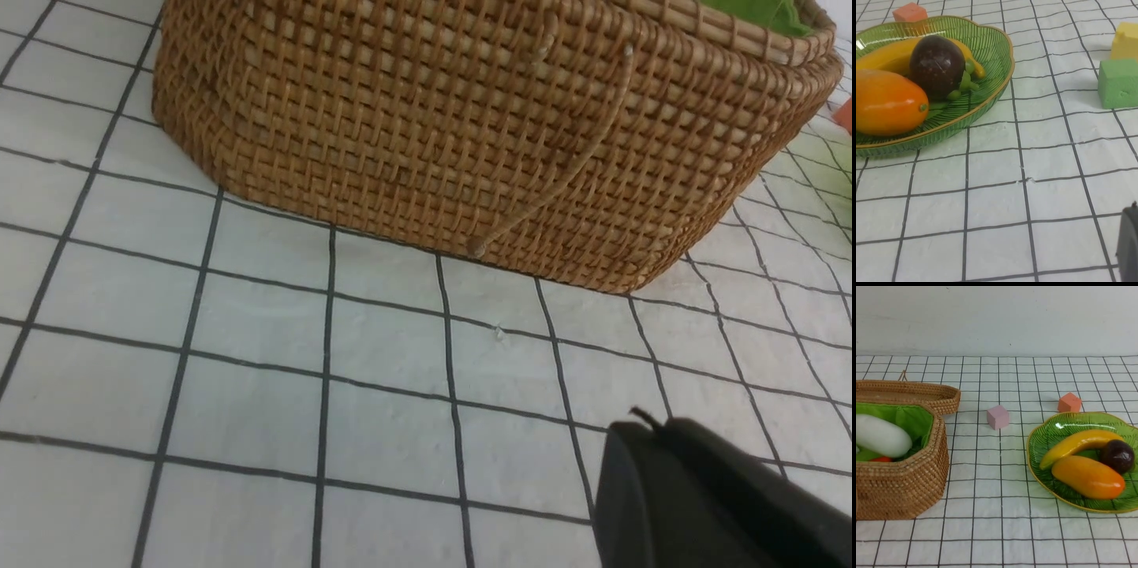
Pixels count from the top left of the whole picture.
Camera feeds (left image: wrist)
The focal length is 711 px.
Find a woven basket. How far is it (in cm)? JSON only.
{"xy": [465, 135], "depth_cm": 26.2}
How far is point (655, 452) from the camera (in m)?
0.103
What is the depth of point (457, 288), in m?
0.307
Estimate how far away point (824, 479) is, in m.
0.300
